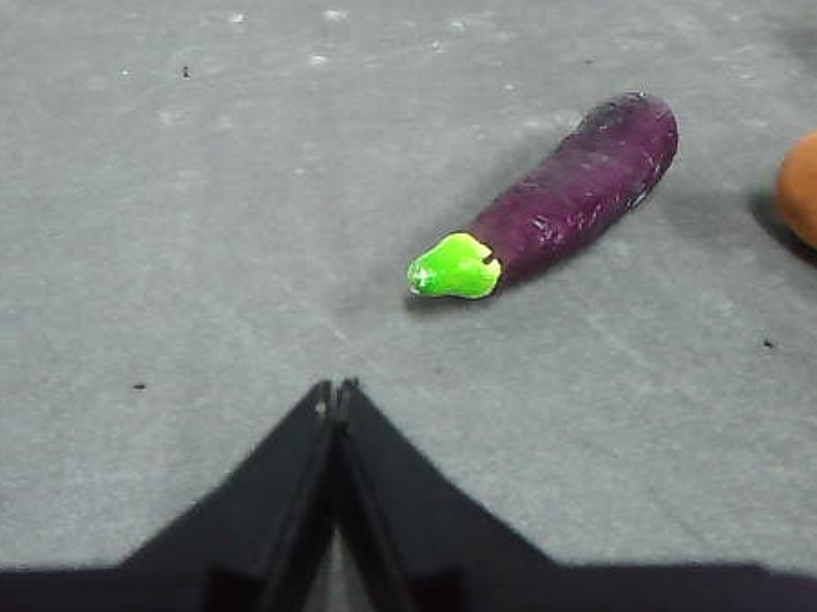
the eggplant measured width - 3.5 centimeters.
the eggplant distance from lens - 31.5 centimeters.
